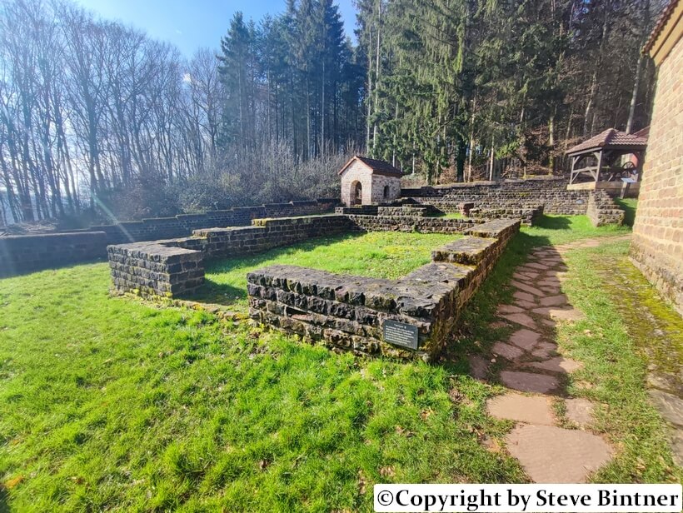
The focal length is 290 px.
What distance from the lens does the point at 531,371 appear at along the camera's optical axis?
2584mm

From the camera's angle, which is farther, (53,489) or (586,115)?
(586,115)

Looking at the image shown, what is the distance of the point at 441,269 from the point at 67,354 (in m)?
4.58

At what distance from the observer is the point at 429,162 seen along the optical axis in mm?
22953

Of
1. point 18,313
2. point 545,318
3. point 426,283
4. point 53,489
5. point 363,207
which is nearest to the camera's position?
point 53,489

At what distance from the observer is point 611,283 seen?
15.2ft

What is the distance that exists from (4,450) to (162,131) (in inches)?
1060

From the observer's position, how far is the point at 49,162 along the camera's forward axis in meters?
17.6

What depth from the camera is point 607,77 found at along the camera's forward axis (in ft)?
75.1

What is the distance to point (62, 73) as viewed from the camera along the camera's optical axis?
57.9ft

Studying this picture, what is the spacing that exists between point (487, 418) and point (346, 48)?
3986cm

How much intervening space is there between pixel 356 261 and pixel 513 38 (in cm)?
2398

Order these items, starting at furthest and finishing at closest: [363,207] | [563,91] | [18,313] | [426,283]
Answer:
1. [563,91]
2. [363,207]
3. [18,313]
4. [426,283]

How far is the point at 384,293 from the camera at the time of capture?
271 cm

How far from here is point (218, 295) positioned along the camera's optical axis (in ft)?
16.7

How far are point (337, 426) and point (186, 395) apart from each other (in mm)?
1510

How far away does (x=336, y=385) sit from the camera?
101 inches

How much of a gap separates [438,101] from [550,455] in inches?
942

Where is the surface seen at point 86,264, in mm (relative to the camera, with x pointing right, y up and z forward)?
(-7487, -232, 8648)

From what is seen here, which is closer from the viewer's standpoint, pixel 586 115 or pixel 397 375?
pixel 397 375

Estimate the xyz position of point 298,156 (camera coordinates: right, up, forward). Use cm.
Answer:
(-434, 1015, 2981)

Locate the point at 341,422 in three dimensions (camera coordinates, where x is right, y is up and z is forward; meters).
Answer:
(0.00, -1.22, 2.16)

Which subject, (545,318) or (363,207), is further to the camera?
(363,207)
